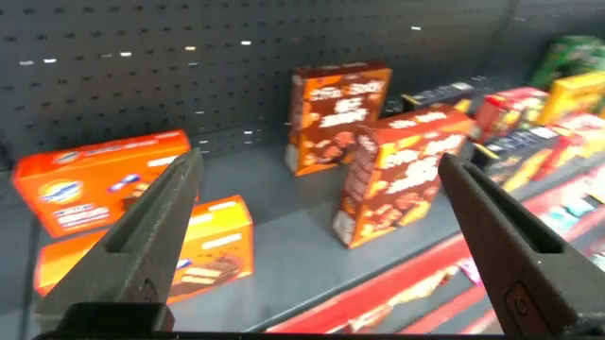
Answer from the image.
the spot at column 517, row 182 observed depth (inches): 21.5
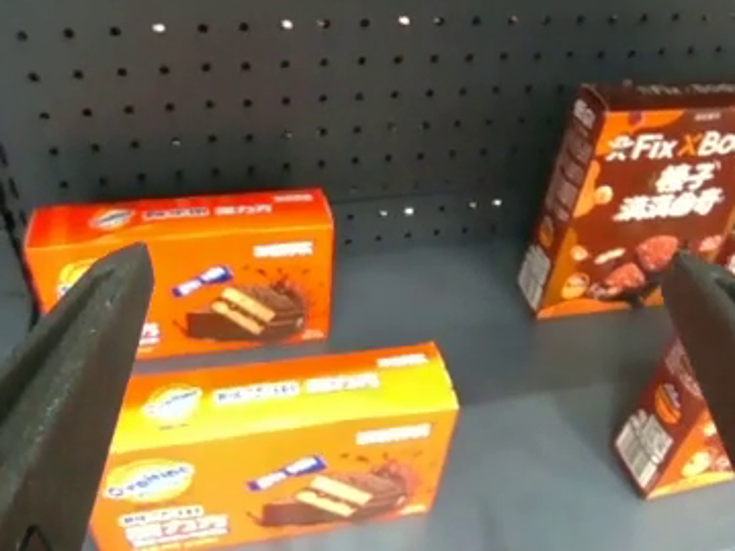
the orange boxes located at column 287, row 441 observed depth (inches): 12.0
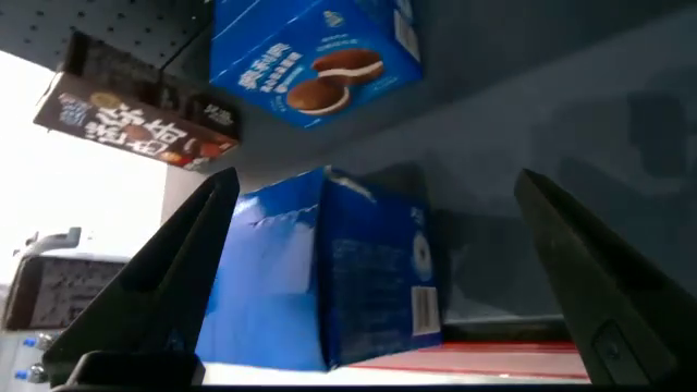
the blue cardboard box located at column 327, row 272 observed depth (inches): 5.2
